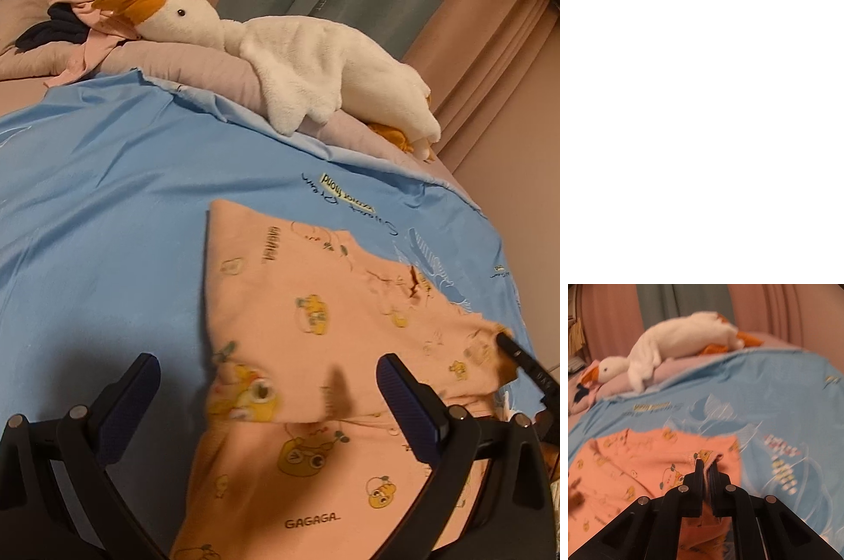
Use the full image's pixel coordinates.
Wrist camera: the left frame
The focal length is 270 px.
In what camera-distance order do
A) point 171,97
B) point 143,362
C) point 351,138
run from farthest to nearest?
point 351,138 > point 171,97 > point 143,362

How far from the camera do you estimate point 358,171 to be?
39.8cm

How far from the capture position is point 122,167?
0.174 meters

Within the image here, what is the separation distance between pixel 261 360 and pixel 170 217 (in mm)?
115

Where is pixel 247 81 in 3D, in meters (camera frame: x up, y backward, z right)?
(0.306, -0.320, -0.047)

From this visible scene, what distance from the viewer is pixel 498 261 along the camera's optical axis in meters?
0.562

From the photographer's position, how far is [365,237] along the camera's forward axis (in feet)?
0.954

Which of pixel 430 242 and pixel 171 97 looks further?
pixel 430 242

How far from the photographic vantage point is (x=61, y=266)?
0.364 feet

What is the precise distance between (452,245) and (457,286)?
0.488 ft

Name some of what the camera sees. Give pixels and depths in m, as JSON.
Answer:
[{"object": "blue bedsheet", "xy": [89, 224], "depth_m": 0.132}, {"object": "small peach-pink garment", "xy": [314, 344], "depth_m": 0.141}, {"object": "pinkish quilt", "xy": [184, 64], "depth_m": 0.288}, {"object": "white plush goose", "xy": [295, 59], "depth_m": 0.332}]

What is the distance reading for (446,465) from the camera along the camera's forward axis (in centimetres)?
4.4

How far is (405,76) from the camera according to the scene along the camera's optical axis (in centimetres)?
39.1

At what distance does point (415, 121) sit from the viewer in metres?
0.449

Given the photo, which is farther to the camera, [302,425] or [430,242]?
[430,242]

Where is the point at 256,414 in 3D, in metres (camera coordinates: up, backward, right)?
(-0.060, -0.108, -0.010)

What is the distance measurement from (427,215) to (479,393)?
391 millimetres

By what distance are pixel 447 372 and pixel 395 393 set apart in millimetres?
148
